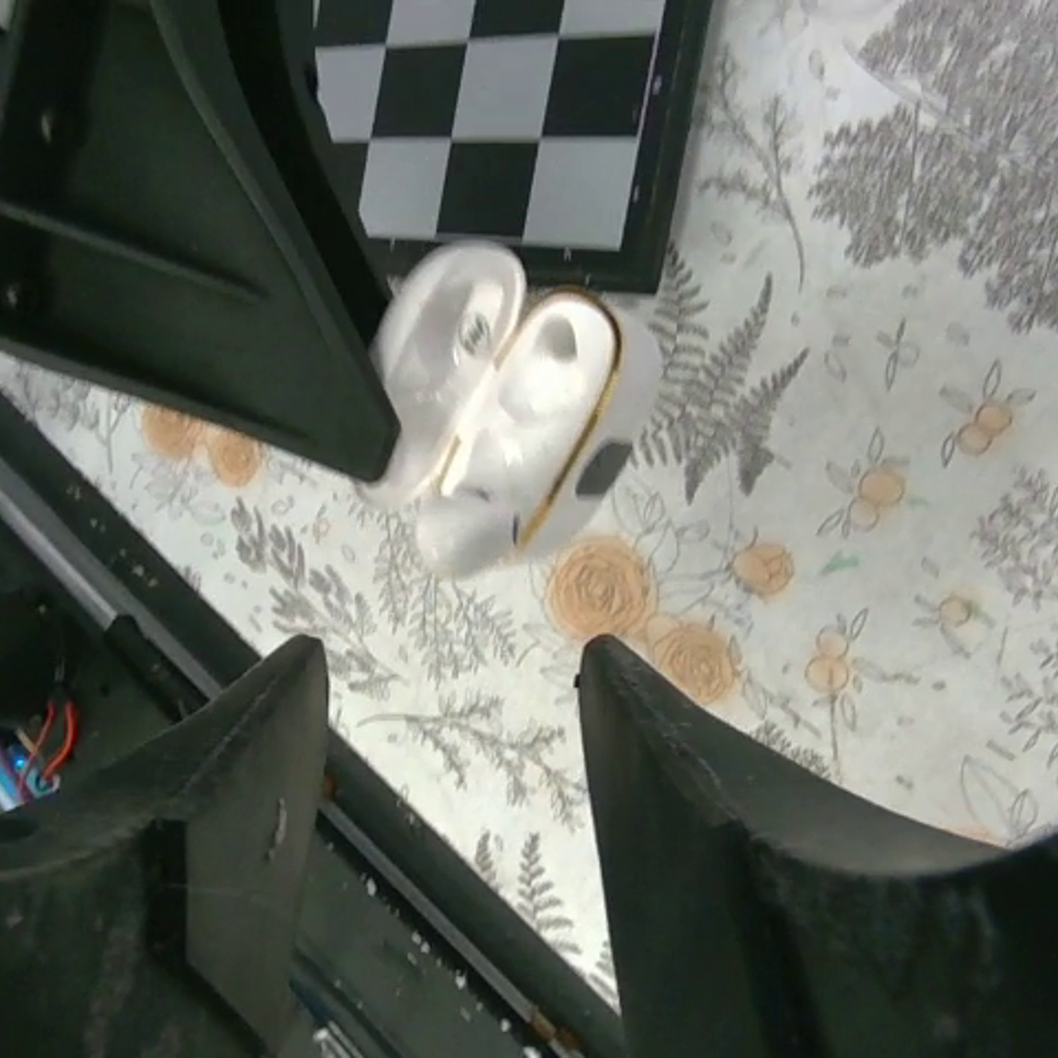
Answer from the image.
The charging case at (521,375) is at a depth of 171 mm.
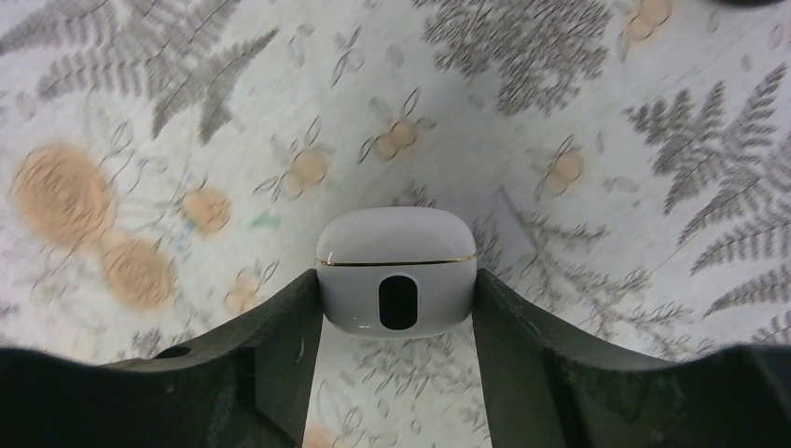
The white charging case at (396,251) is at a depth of 126 mm.
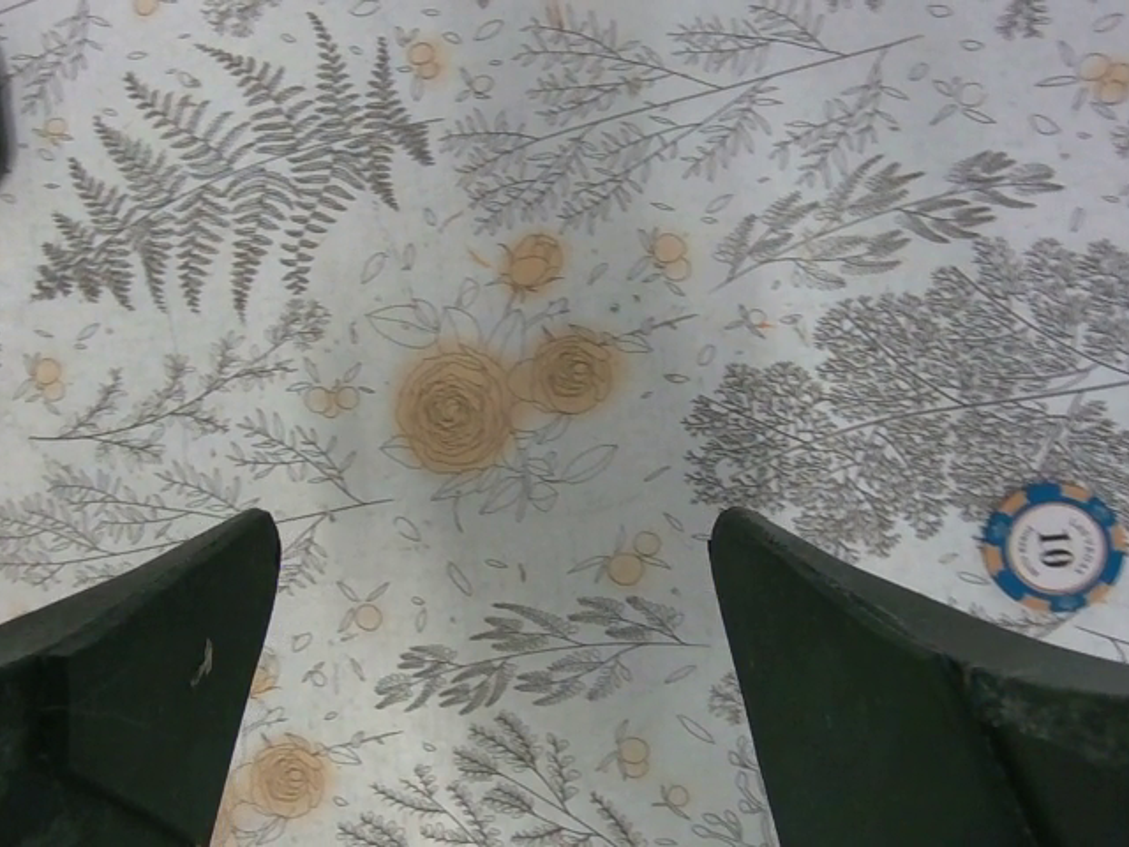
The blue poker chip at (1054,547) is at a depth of 235 mm.
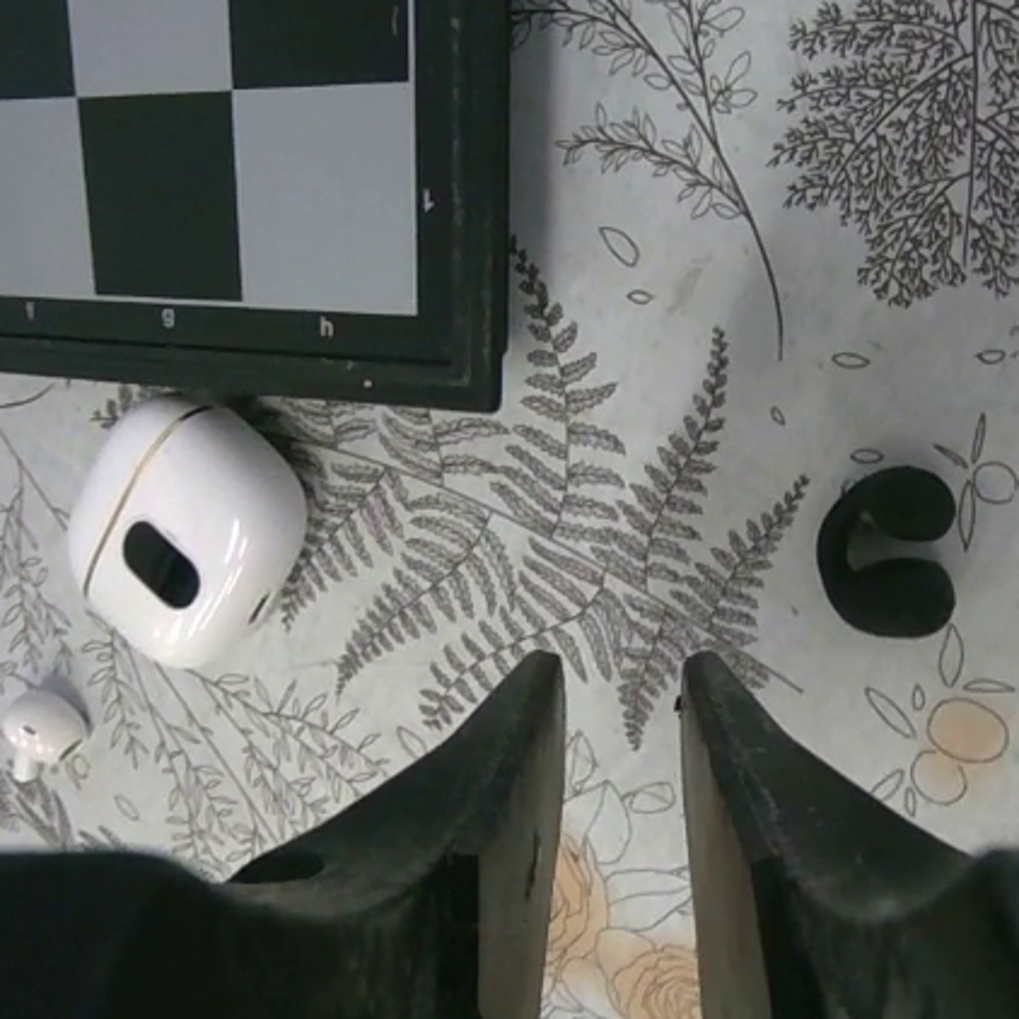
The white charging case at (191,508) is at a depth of 197 mm.
